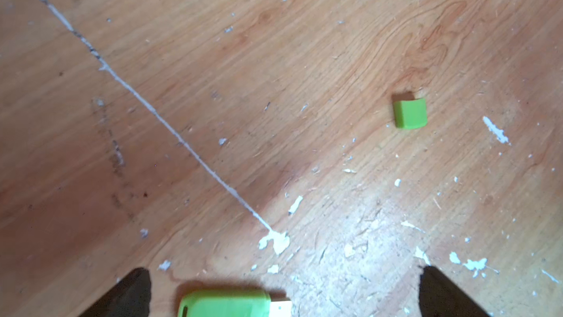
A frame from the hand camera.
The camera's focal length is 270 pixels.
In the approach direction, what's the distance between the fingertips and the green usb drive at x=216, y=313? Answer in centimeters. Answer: 1.4 cm
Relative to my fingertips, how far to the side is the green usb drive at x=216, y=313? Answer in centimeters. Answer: 3.3 cm left
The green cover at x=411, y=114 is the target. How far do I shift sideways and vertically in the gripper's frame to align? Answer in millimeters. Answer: 77 mm right and 23 mm up
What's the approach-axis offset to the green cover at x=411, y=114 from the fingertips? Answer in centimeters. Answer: 8.6 cm
